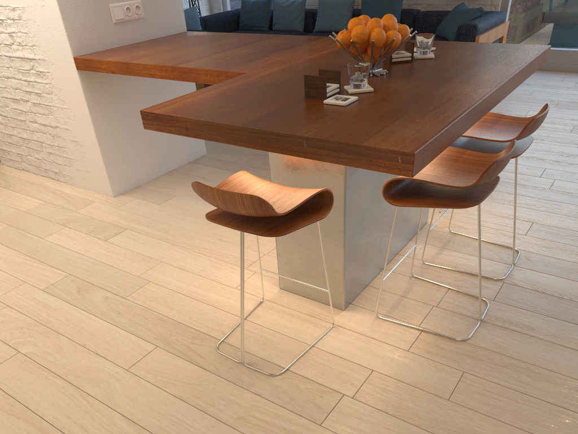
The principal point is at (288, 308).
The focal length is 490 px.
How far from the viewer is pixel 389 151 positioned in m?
1.40

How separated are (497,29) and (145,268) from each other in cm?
487

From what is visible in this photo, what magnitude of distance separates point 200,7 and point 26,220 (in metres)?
6.08

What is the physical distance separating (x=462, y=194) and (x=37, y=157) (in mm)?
3399

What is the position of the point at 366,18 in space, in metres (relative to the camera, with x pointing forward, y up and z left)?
(2.07, 1.22, -0.32)

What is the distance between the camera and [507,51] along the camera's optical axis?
2385 millimetres

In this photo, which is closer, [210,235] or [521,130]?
[521,130]

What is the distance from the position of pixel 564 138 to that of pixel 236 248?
295 centimetres

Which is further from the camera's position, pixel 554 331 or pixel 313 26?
pixel 313 26

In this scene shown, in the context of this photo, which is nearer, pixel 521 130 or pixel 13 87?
pixel 521 130

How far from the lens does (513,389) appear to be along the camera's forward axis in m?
1.86

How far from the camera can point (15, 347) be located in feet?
7.35

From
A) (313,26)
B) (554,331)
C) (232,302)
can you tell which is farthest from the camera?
(313,26)

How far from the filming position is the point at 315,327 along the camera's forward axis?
223 centimetres

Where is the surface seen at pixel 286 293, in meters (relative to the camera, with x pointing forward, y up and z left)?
(2.46, 0.08, 0.01)

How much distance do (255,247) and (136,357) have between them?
103cm

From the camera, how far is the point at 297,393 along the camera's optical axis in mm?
1913

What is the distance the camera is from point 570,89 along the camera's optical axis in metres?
5.13

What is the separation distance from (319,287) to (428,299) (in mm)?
523

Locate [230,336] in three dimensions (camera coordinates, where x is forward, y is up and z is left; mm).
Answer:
(2215, -124, 265)

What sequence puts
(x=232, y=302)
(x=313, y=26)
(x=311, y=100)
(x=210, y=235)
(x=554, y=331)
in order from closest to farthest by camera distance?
(x=311, y=100) → (x=554, y=331) → (x=232, y=302) → (x=210, y=235) → (x=313, y=26)

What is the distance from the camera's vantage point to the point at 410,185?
1988 millimetres

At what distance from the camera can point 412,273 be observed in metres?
2.51
